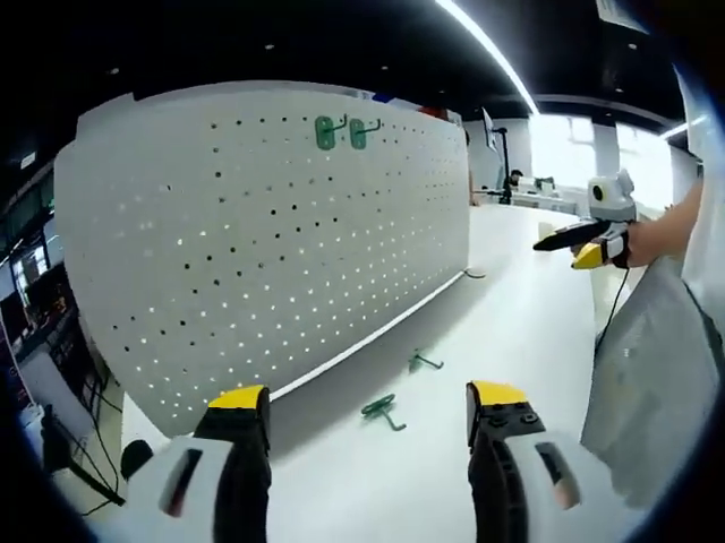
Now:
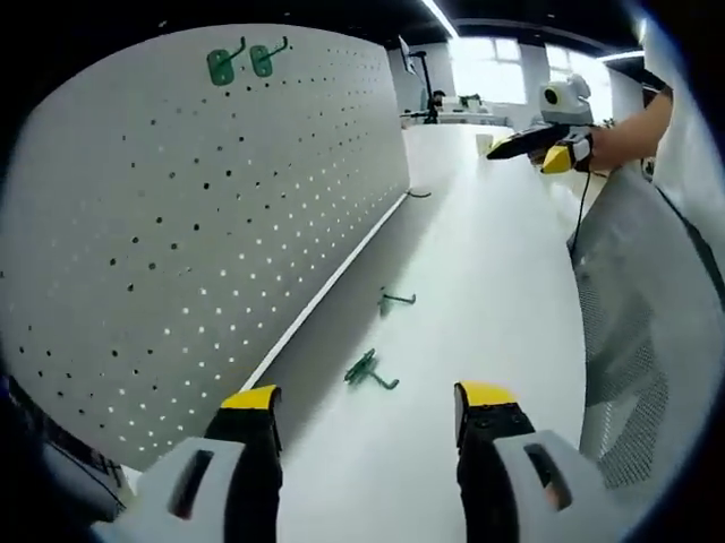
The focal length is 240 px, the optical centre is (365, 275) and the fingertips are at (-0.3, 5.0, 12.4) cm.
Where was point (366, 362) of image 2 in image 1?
[384, 404]
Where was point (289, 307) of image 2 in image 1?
[335, 344]
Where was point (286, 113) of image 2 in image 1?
[371, 183]
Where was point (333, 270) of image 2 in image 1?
[379, 327]
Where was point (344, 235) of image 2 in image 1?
[398, 298]
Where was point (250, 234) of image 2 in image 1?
[322, 276]
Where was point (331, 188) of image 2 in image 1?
[396, 255]
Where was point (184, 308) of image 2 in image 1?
[252, 314]
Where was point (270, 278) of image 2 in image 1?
[327, 316]
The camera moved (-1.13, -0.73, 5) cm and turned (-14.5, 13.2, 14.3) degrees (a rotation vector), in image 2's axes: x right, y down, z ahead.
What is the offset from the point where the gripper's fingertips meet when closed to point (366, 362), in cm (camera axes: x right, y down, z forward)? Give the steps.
In image 1: (384, 404)
Lens distortion: too large to triangulate
Depth by eye ≈ 23.4 cm
Right of the camera ≈ 0.1 cm
Down from the camera ≈ 8.9 cm
Offset = (right, down, depth) − fingertips = (0.1, 8.9, 23.4) − (-0.3, 5.0, 12.4) = (0.4, 3.9, 11.0) cm
If I closed now, would that point be between the fingertips? no
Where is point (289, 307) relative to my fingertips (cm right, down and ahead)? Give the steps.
In image 1: (335, 344)
Lens distortion: too large to triangulate
Depth by eye ≈ 28.3 cm
Right of the camera ≈ -9.4 cm
Down from the camera ≈ 3.9 cm
Offset = (right, down, depth) − fingertips = (-9.4, 3.9, 28.3) − (-0.3, 5.0, 12.4) = (-9.1, -1.1, 15.9) cm
If I closed now, would that point be between the fingertips? no
